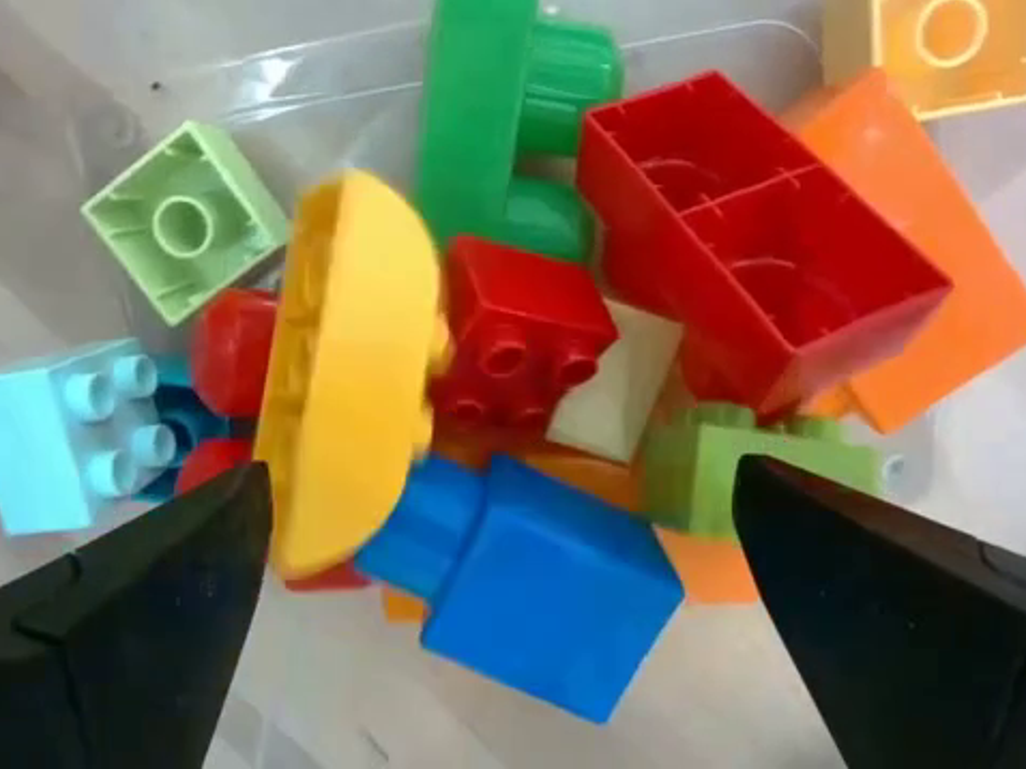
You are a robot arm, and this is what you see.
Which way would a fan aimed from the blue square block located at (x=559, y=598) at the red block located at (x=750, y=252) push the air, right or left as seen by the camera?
right
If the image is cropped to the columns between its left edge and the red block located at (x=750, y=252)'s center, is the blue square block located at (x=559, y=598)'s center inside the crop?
yes
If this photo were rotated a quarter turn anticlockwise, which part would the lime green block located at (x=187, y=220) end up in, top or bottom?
bottom
